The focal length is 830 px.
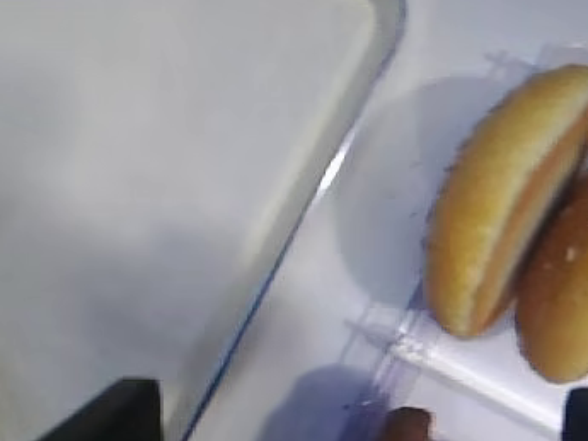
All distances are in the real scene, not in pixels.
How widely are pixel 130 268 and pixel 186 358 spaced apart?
4.3 centimetres

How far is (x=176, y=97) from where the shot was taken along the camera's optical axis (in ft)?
1.126

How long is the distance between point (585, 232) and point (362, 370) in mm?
121

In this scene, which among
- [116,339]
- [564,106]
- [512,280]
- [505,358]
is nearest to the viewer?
[564,106]

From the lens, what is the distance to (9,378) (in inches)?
13.57

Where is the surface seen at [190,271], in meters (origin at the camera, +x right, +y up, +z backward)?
(-0.041, -0.020, -0.336)

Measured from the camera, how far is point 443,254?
0.237 m

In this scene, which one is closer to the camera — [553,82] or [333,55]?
[553,82]

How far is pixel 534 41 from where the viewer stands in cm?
32.0

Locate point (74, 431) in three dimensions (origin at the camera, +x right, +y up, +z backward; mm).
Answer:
(-26, -25, -100)

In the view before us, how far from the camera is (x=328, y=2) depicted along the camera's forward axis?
33.6 cm

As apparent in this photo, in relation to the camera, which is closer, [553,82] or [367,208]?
[553,82]

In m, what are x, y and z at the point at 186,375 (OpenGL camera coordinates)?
(-0.042, -0.061, -0.332)

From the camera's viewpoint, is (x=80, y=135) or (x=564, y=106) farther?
(x=80, y=135)

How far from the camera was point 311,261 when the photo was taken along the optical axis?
1.078 feet

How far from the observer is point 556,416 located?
0.308 meters

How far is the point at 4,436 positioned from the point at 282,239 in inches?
5.35

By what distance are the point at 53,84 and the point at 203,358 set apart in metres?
0.127

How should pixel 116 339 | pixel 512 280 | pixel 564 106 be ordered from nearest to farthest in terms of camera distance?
pixel 564 106, pixel 512 280, pixel 116 339

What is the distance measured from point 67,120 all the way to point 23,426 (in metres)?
0.124

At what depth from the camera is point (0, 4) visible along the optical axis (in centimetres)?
36.1

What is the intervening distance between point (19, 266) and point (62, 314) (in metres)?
0.026

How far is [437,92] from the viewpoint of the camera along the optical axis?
0.324 metres
